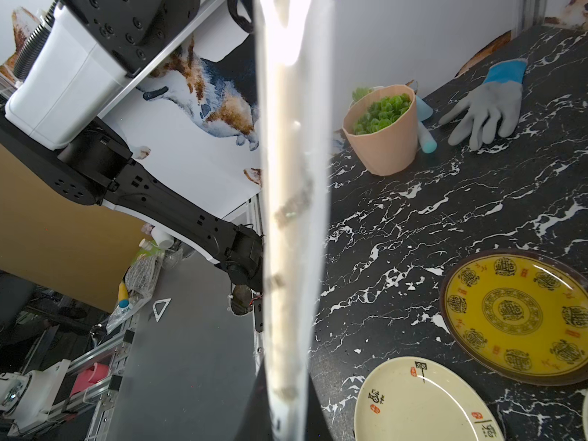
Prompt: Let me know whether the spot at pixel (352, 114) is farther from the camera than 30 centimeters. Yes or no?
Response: yes

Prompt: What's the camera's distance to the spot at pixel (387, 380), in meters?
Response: 0.329 meters

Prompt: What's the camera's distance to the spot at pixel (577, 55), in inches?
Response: 18.6 inches

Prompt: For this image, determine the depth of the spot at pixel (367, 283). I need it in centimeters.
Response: 43.1 centimeters

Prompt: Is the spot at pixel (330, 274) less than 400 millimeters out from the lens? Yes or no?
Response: no

